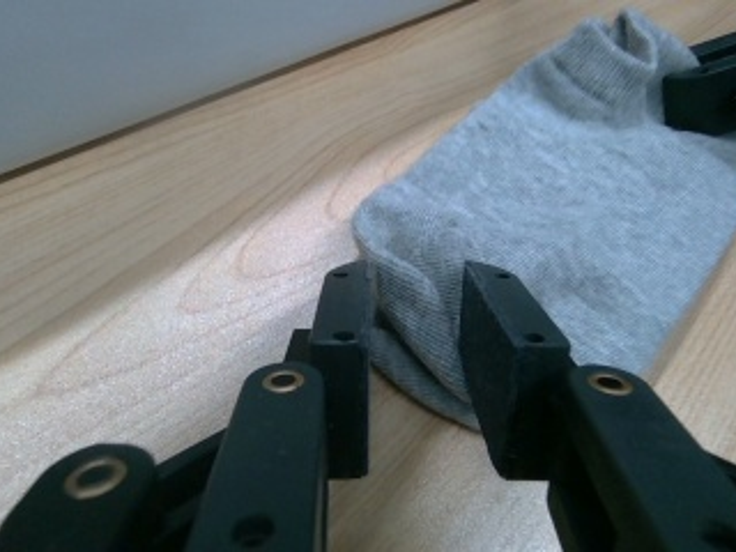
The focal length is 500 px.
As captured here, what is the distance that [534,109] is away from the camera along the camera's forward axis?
0.500 ft

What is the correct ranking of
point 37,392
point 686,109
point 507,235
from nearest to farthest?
point 37,392, point 507,235, point 686,109

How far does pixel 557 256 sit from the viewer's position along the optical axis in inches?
4.72

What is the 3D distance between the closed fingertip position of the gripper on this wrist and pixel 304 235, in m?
0.035

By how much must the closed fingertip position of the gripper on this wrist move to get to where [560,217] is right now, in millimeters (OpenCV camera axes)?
(40, -23, 16)

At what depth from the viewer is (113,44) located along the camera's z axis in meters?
0.113

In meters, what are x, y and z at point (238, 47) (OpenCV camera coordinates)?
(-0.036, -0.064, 0.139)

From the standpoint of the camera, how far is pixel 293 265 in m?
0.124

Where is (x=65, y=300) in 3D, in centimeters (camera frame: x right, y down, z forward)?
(-6.5, 0.5, 10.7)

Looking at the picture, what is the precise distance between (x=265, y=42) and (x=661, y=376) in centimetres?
14.0

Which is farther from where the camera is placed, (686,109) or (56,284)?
(686,109)

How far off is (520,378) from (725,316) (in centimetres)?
11.2

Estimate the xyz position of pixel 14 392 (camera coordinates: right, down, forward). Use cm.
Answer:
(-6.8, 2.2, 9.5)

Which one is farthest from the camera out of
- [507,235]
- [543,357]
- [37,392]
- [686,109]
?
[686,109]

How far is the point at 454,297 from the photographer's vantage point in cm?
10.2

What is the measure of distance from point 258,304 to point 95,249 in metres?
0.040

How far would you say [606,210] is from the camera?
13.7 cm

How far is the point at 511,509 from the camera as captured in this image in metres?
0.100

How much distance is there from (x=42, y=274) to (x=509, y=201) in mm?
111

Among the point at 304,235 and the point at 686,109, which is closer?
the point at 304,235

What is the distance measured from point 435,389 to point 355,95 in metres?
0.105

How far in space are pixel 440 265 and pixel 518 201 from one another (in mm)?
37

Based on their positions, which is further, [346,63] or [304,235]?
[346,63]

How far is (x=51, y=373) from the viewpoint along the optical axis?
0.323 ft

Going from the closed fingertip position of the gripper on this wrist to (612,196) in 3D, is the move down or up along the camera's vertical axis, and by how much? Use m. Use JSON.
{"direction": "up", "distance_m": 0.030}

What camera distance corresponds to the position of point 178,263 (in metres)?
0.118

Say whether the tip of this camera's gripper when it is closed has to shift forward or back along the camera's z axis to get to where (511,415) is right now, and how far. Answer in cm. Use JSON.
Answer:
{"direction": "back", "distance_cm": 4.6}
